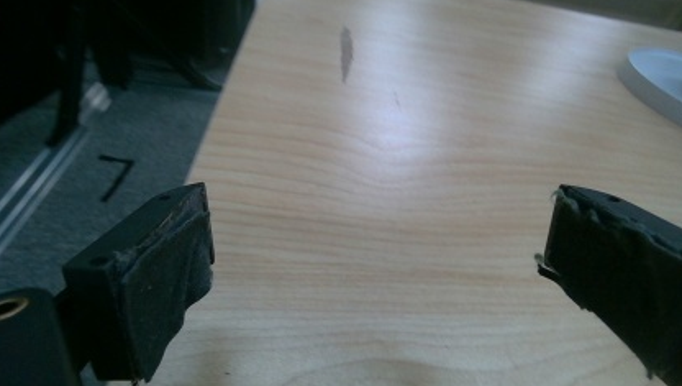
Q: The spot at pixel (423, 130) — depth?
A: ~8.4in
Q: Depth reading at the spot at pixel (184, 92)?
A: ~45.7in
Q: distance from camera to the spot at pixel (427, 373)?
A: ~4.6in
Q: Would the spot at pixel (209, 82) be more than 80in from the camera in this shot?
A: no
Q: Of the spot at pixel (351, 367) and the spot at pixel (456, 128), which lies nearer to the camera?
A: the spot at pixel (351, 367)
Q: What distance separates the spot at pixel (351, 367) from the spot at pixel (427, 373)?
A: ~1.0in
